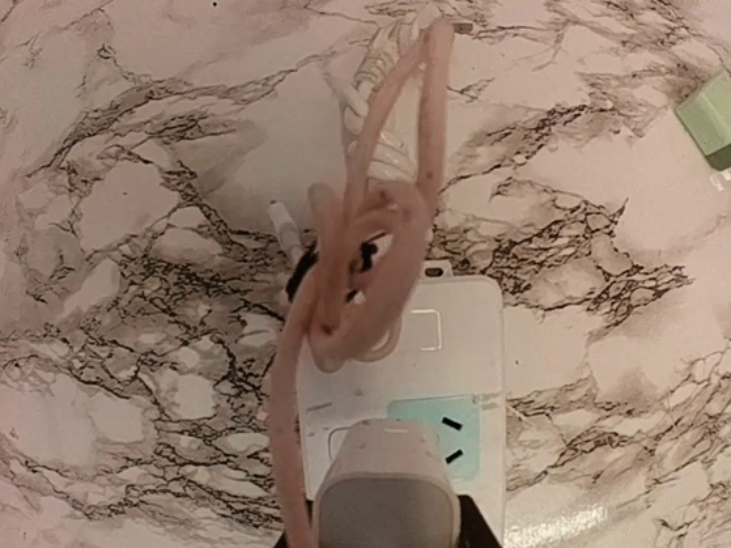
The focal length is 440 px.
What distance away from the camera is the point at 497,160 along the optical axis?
0.194 m

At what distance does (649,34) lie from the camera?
0.202m

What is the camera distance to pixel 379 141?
0.194 m

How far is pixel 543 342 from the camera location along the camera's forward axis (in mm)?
187

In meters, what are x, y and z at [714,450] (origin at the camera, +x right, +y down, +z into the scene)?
(0.198, 0.099, 0.182)

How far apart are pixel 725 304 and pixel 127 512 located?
0.338 m

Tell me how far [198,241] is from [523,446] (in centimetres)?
17.6

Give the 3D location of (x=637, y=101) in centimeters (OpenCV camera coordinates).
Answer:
(14.7, -9.6, 19.8)

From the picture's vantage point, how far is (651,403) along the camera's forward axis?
185 millimetres

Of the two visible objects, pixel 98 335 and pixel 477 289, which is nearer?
pixel 477 289

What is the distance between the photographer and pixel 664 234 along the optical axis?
0.192 m

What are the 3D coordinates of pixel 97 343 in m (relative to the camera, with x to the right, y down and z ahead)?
(-0.131, 0.033, 0.187)

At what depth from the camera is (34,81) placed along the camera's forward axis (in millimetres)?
199

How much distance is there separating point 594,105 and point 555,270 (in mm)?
92

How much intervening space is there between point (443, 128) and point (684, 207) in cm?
13.8

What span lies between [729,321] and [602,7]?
195 mm

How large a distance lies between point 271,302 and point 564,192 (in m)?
0.144

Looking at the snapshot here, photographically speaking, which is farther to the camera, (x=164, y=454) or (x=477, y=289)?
(x=164, y=454)

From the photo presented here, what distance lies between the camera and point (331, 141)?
0.194 metres

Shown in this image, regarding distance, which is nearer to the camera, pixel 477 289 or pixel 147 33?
pixel 477 289

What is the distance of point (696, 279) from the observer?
190 mm
